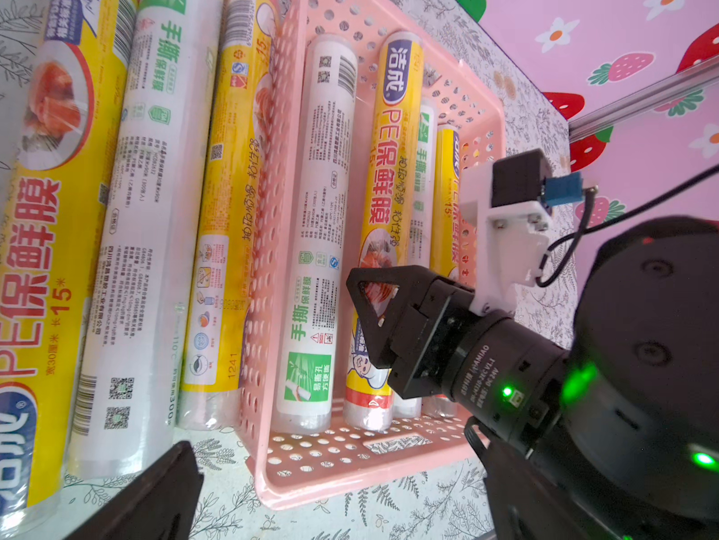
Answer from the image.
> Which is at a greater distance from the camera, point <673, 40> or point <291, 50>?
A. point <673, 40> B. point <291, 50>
A
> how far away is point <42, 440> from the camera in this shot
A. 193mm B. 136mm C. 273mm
B
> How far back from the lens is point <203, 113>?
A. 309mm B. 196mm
B
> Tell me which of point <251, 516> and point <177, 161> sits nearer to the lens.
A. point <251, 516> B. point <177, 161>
B
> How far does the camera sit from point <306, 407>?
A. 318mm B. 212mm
B
